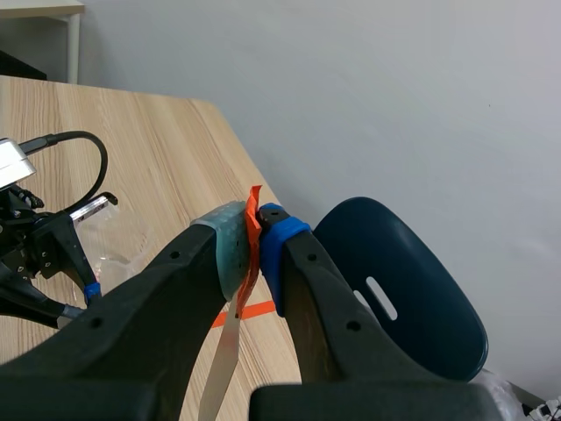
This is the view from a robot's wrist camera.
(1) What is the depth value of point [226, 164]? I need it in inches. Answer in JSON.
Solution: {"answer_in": 31.3}
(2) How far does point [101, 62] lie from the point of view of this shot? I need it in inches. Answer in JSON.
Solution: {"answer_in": 49.3}
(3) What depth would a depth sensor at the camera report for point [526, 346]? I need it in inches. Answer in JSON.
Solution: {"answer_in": 52.3}
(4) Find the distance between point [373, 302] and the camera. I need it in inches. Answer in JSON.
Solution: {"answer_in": 30.1}
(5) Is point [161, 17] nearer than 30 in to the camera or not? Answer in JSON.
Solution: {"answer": false}
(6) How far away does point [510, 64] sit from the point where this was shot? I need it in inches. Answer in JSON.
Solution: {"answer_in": 34.5}
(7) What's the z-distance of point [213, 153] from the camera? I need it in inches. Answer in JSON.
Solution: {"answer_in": 31.7}
